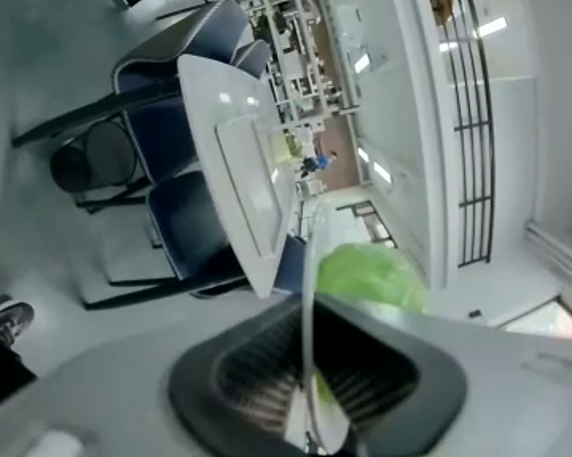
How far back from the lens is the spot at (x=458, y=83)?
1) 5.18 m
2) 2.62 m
2
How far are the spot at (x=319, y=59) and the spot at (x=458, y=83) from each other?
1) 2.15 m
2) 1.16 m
1
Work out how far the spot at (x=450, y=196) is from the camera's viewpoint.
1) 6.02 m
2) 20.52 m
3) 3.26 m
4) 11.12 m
3
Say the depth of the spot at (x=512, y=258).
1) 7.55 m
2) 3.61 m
2
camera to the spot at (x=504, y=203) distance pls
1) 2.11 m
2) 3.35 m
2
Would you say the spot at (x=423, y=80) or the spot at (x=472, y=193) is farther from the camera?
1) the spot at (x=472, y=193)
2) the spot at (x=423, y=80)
1
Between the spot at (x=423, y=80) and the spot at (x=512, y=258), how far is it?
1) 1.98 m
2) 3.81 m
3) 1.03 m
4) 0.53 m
2
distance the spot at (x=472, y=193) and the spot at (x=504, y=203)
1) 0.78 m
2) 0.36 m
1
